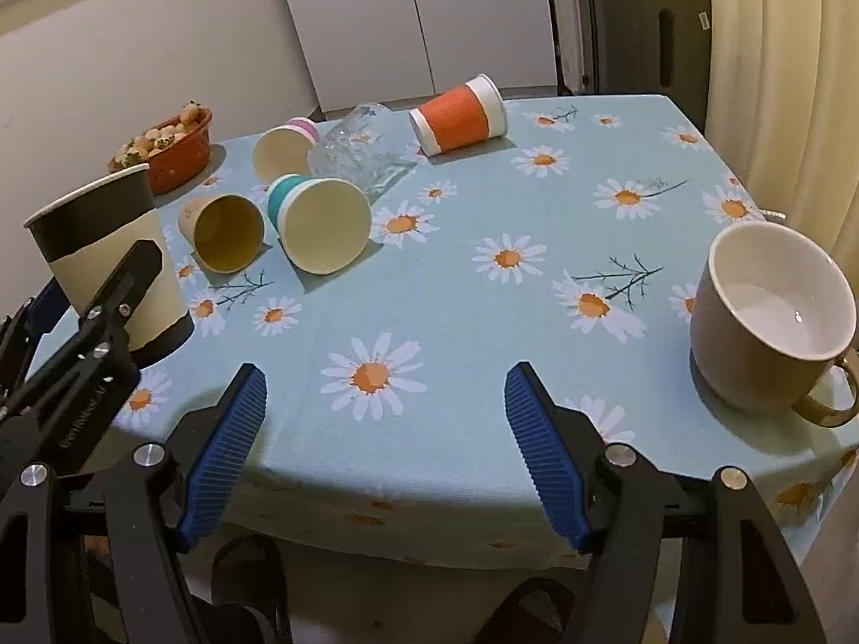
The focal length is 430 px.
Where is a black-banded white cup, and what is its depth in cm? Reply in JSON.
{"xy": [87, 228], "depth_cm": 15.5}
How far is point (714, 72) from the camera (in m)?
0.821
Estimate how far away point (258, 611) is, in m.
0.410
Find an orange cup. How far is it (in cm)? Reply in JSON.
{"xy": [470, 115], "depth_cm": 41.4}
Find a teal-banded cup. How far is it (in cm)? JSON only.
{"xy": [319, 215], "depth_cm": 32.0}
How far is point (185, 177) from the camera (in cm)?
57.6
